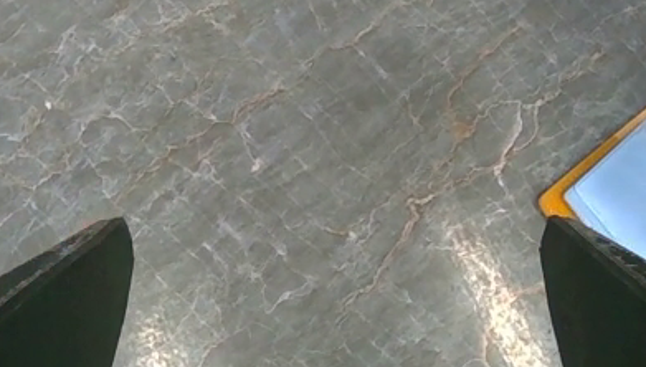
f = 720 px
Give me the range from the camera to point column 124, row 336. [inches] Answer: Around 13.4 inches.
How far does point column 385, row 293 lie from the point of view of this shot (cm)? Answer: 35.1 centimetres from the camera.
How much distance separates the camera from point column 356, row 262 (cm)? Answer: 35.3 centimetres or so.
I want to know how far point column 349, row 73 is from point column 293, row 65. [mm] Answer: Roughly 29 millimetres in a straight line.
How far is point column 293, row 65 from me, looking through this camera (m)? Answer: Approximately 0.365 metres.
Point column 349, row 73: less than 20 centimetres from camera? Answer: no
